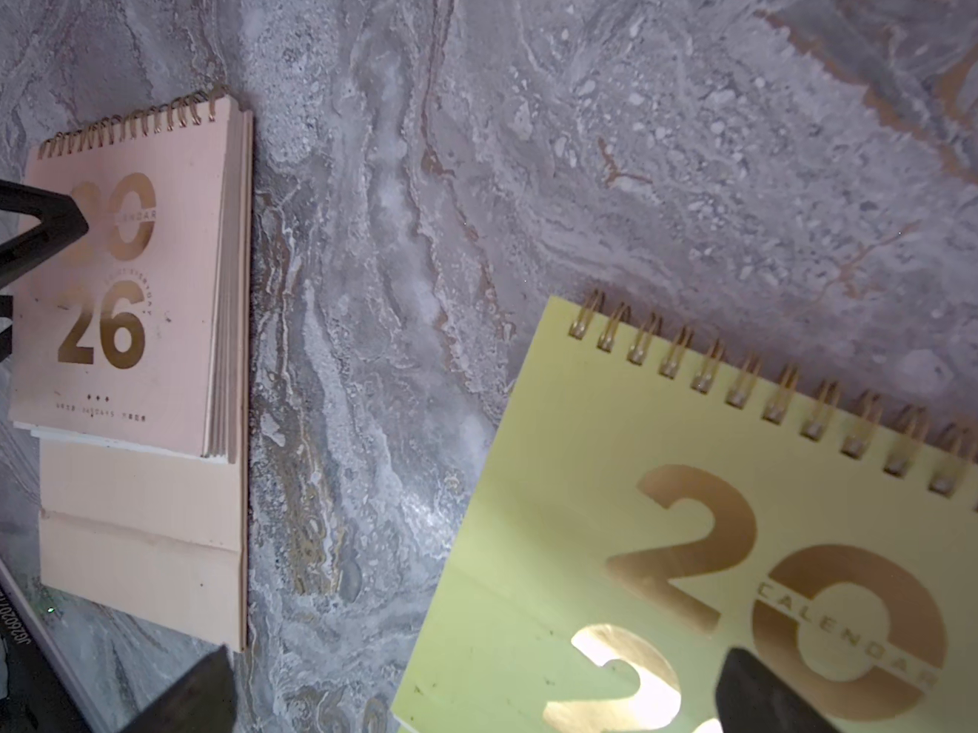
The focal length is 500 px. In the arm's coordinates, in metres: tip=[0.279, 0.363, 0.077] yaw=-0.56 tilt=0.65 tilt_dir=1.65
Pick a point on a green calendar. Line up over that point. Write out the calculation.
Green calendar: at (565, 514)
Going straight down, the gripper lands at: (545, 595)
Offset right in the image ~ 0.006 m
Offset up in the image ~ 0.022 m
Image right, in the arm's axes = (cos(yaw), sin(yaw)) = (cos(-0.56), sin(-0.56)) = (0.847, -0.531)
Image up, in the arm's axes = (-sin(yaw), cos(yaw)) = (0.531, 0.847)
Move = offset right * image right + offset up * image up = 0.006 * (0.847, -0.531) + 0.022 * (0.531, 0.847) = (0.017, 0.015) m
Goal = tip + move = (0.279, 0.363) + (0.017, 0.015) = (0.296, 0.378) m
Distance to move = sqrt(0.017**2 + 0.015**2) = 0.023 m
Lined up already (within 0.02 m)? 0.023 >= 0.02, so no
